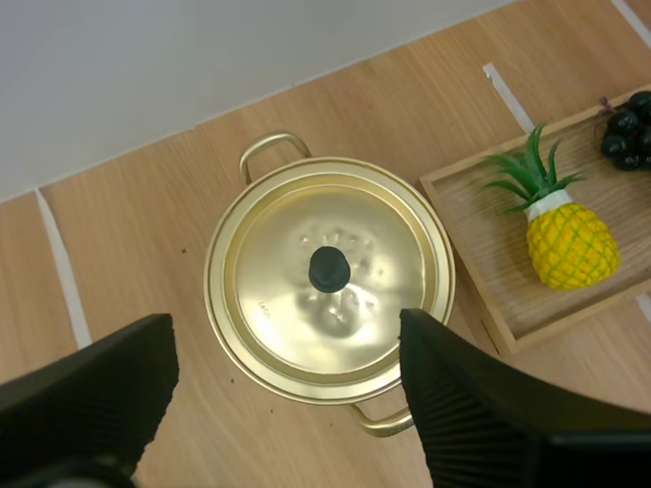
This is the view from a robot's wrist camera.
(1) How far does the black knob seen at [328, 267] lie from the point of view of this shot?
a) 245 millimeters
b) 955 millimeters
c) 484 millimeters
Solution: a
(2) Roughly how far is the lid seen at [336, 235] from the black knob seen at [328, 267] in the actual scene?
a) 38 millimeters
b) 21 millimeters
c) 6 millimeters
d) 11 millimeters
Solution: a
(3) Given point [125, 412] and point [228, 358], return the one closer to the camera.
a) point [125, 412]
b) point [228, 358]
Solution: a
